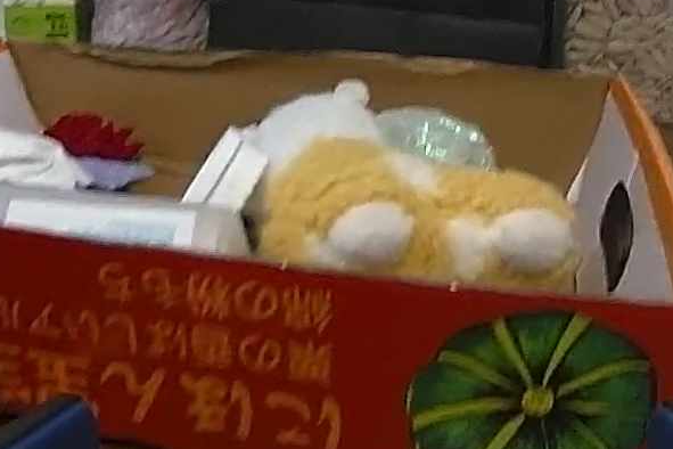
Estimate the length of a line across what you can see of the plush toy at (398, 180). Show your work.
Physical span: about 9.4 cm
Endpoints: (269, 168), (564, 197)
Span in pixels = sqrt((564 - 269)^2 + (197 - 168)^2) = 296 px
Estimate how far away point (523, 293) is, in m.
0.19
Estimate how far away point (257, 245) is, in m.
0.26
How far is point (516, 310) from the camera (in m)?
0.19
